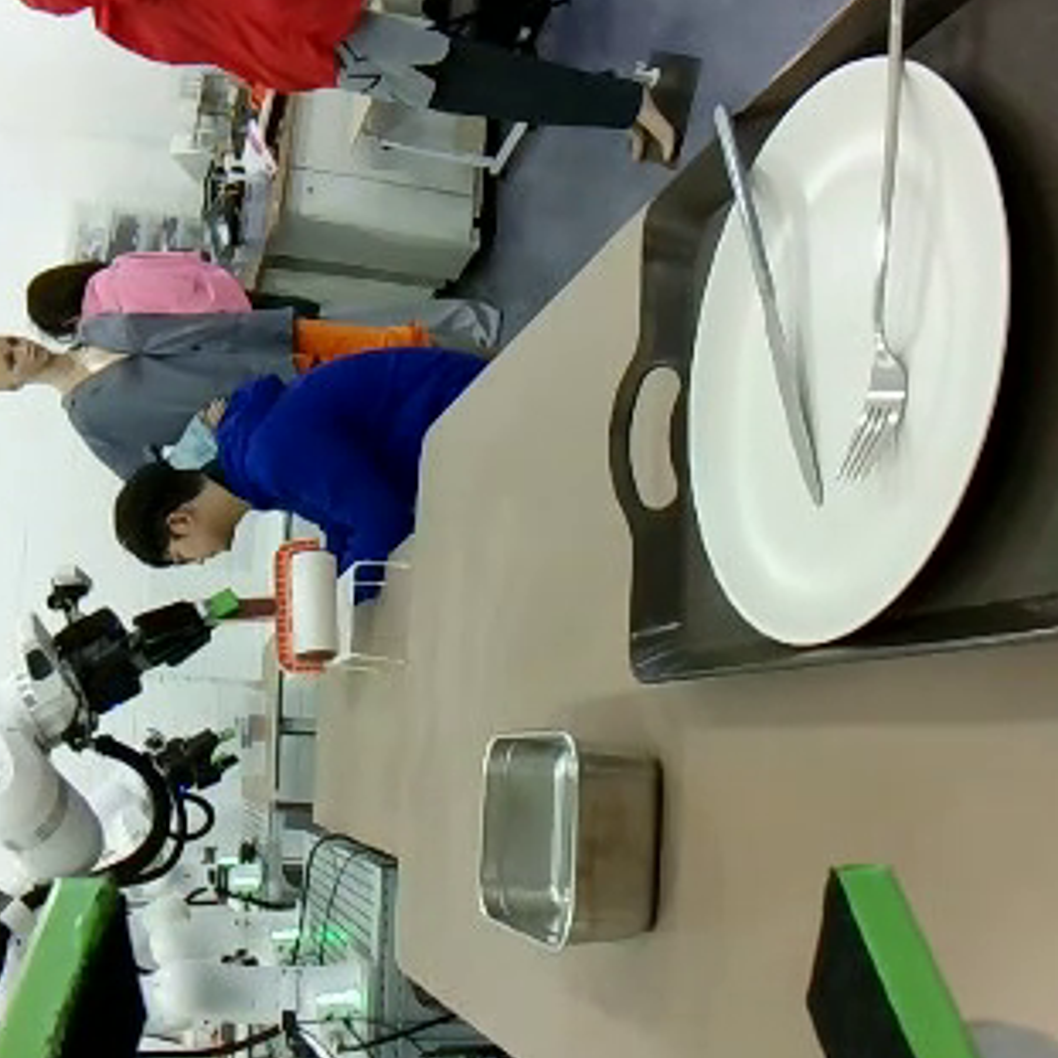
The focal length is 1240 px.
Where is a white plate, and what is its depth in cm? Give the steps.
Position in the image: (811, 569)
Opposite edges: (800, 645), (880, 162)
Size in the image = √((880 − 800)² + (645 − 162)²) = 490 px
Real size ≈ 21.1 cm
Distance = focal length × real size / size in the image = 1240 × 21.1 / 490 = 53.4 cm
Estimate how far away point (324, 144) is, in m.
4.42
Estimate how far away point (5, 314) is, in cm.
495.5
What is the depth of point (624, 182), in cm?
333.4
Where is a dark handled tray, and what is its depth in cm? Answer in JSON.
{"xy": [1046, 552], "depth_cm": 39.8}
